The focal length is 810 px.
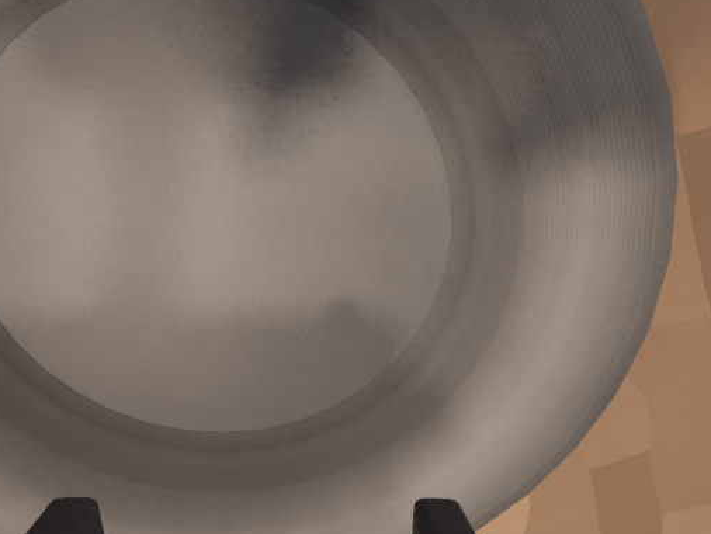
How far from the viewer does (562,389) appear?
0.164m

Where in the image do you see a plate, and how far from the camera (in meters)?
(255,246), 0.161 meters

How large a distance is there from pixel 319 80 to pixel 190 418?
0.080 metres

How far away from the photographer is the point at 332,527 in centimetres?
18.1

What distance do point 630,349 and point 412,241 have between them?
47 millimetres

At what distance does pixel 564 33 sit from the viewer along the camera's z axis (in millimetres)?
134

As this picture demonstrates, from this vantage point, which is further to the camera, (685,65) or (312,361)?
(312,361)

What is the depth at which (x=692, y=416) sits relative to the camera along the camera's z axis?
0.187 meters

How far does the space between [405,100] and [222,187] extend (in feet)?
0.125

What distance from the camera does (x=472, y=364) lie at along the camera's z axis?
16.8 cm

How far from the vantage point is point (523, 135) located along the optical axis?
0.146 meters

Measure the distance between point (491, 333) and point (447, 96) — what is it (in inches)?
1.92

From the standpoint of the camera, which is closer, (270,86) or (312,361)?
(270,86)

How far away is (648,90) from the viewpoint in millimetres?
135

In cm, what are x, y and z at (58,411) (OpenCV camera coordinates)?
(-6.5, 3.2, 17.4)

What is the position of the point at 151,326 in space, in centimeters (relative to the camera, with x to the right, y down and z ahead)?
(-4.3, 1.3, 16.8)

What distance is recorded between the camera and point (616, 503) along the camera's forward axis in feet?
0.651
